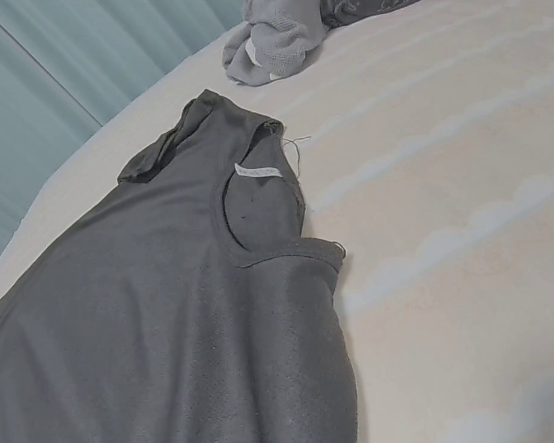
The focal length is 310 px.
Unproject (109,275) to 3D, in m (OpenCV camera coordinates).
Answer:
(-0.157, 0.045, 0.265)

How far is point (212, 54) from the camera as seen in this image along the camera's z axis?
35.24 inches

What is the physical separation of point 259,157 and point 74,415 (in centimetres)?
25.0

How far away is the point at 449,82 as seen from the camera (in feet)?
0.754

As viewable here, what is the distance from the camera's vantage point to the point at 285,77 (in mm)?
398

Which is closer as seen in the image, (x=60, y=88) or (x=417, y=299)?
(x=417, y=299)

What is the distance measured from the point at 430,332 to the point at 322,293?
0.051 meters

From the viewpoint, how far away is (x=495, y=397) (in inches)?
3.39

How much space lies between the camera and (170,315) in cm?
18.6

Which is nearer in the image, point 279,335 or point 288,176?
point 279,335

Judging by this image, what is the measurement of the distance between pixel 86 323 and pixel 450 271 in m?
0.273

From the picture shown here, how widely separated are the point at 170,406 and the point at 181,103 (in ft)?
1.913

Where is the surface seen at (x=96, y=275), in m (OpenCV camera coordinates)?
(-0.182, 0.048, 0.281)

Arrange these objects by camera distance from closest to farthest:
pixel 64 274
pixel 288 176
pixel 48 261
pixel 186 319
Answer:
pixel 186 319
pixel 288 176
pixel 64 274
pixel 48 261

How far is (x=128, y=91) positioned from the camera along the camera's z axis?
1526 millimetres

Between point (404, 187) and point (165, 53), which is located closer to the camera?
point (404, 187)

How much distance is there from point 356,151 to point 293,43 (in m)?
0.233

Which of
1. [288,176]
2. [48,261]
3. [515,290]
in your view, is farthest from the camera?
[48,261]

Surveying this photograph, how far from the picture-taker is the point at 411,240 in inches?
5.93

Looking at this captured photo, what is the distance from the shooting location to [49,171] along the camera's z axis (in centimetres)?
168.6

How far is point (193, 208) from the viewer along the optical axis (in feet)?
0.875

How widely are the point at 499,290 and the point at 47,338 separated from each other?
36.8cm

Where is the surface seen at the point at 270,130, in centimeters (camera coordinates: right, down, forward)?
(-0.5, -8.2, 28.8)
